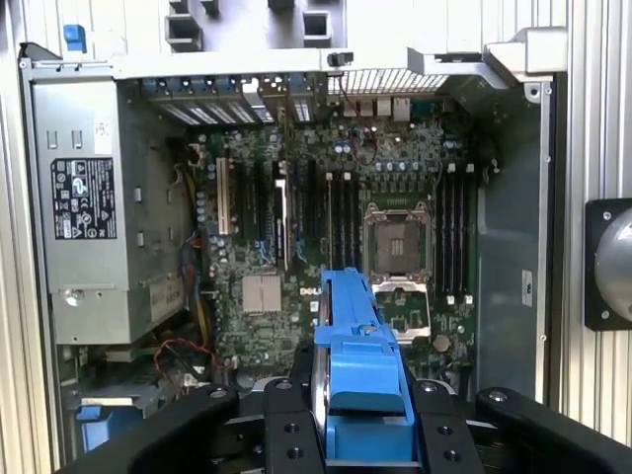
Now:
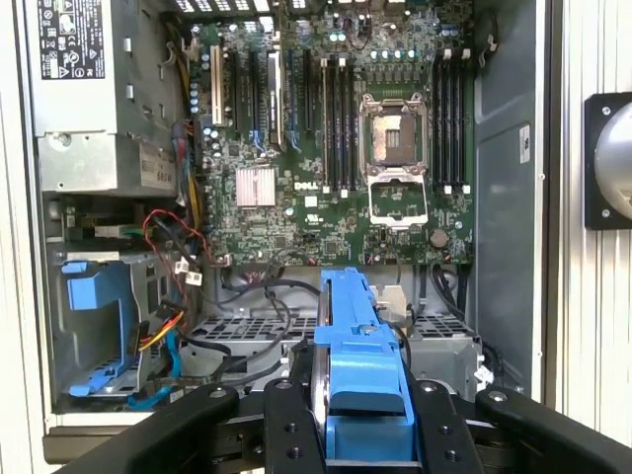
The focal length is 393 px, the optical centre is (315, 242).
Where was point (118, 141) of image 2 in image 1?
[130, 297]
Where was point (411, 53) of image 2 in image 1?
[415, 165]
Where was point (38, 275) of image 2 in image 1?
[53, 423]
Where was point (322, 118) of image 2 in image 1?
[327, 225]
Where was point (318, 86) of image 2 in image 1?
[323, 194]
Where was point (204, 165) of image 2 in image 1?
[211, 273]
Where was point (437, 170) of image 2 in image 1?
[441, 278]
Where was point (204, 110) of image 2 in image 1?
[211, 216]
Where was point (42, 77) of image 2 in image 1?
[56, 237]
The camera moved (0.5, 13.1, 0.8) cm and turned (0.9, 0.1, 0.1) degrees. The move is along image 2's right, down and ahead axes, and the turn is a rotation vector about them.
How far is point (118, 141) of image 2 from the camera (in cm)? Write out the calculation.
Match in image 1: (130, 297)
Lens distortion: small
Corrected for the turn = (130, 297) rotated by (-0.9, -0.1, -0.1) degrees = (129, 304)
Shift in y = 304 − 141 = 163 px
Pixels from centre = 304 − 242 = 62 px
Depth = (focal length × move down − pixels from centre × move ahead) ÷ shift = (393 × 13.1 − 62 × 0.8) ÷ 163 = (5148.3 − 49.6) ÷ 163 = 5098.7 ÷ 163 = 31.3 cm
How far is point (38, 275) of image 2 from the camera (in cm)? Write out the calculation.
Match in image 1: (53, 423)
Lens distortion: small
Corrected for the turn = (53, 423) rotated by (-0.9, -0.1, -0.1) degrees = (50, 431)
Shift in y = 431 − 275 = 156 px
Pixels from centre = 431 − 242 = 189 px
Depth = (focal length × move down − pixels from centre × move ahead) ÷ shift = (393 × 13.1 − 189 × 0.8) ÷ 156 = (5148.3 − 151.2) ÷ 156 = 4997.1 ÷ 156 = 32.0 cm
